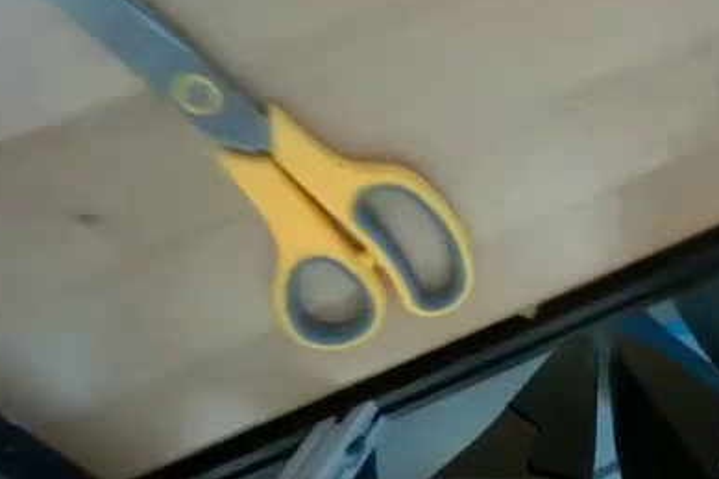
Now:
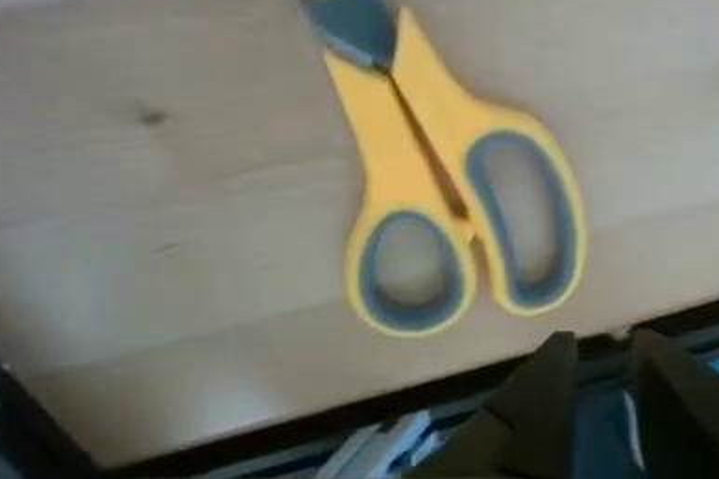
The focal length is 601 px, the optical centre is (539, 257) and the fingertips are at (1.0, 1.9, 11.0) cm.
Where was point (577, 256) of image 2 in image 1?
[466, 266]
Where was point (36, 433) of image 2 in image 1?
[50, 468]
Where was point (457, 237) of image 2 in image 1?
[360, 268]
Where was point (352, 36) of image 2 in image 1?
[233, 134]
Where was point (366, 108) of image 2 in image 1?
[259, 186]
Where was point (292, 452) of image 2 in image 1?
[266, 449]
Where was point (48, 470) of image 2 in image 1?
out of view
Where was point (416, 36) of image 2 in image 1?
[286, 123]
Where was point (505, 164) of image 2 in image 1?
[388, 203]
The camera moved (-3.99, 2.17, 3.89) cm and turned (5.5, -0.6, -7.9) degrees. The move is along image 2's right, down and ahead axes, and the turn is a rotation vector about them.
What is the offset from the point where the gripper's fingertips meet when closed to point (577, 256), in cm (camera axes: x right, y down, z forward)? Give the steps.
In image 1: (466, 266)
Lens distortion: small
Corrected for the turn = (466, 266) rotated by (-5.5, 0.6, 7.9) degrees = (467, 314)
Shift in x = 467 - 577 = -110 px
Pixels from centre = 467 - 539 = -72 px
Depth = (focal length * move right - pixels from centre * move ahead) / shift = (601 * (-3.99) - (-72) * 3.89) / (-110) = (-2397.99 - (-280.08)) / (-110) = -2117.91 / (-110) = 19.3 cm
Right of the camera = (x - centre x) * depth / focal length = (577 - 539) * 19.3 / 601 = 1.2 cm
Down from the camera = (y - centre y) * depth / focal length = (256 - 257) * 19.3 / 601 = 0.0 cm
Offset = (right, down, depth) - fingertips = (1.2, 0.0, 19.3) - (1.0, 1.9, 11.0) = (0.2, -1.9, 8.3) cm
If I closed now, would that point be between the fingertips? no
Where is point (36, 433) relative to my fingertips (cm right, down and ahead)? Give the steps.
In image 1: (50, 468)
Lens distortion: small
Corrected for the turn = (50, 468) rotated by (-5.5, 0.6, 7.9) degrees = (15, 461)
Shift in y = 461 - 433 = 28 px
Pixels from centre = 461 - 257 = 204 px
Depth = (focal length * move down - pixels from centre * move ahead) / shift = (601 * 2.17 - 204 * 3.89) / 28 = (1304.17 - 793.56) / 28 = 510.61 / 28 = 18.2 cm
Right of the camera ≈ -15.5 cm
Down from the camera ≈ 5.4 cm
Offset = (right, down, depth) - fingertips = (-15.5, 5.4, 18.2) - (1.0, 1.9, 11.0) = (-16.5, 3.5, 7.2) cm
If I closed now, would that point be between the fingertips? no
